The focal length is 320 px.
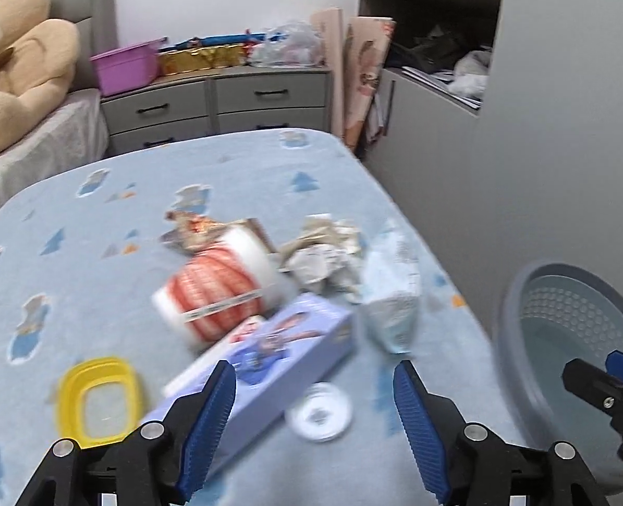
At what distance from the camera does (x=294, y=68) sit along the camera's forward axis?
113.4cm

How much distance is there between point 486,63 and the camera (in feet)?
2.622

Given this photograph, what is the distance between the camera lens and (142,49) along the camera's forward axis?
2.914 feet

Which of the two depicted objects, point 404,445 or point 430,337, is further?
point 430,337

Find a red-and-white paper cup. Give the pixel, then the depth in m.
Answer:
(219,289), 0.204 m

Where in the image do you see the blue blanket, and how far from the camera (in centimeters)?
[260,169], 44.6 centimeters

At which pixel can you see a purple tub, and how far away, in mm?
(125, 65), 906 mm

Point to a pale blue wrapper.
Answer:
(391,294)

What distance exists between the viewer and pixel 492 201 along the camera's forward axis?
683 mm

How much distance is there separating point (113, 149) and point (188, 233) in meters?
1.151

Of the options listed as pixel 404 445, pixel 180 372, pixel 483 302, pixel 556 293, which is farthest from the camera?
pixel 483 302

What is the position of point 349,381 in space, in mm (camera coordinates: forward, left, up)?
(214, -27, -91)

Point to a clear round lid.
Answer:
(320, 411)

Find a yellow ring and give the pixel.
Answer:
(99, 404)

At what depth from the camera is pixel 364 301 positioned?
212mm

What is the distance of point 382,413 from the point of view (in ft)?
0.639

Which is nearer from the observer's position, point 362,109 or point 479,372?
point 479,372

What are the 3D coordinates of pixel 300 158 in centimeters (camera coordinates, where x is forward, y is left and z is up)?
(47.8, 1.7, 14.6)

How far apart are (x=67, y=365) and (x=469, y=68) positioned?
47.11 inches

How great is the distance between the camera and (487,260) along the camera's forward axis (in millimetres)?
722

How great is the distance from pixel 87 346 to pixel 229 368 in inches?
7.84

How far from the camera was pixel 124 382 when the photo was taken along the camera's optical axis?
0.646 ft

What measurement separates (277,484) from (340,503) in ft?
0.133
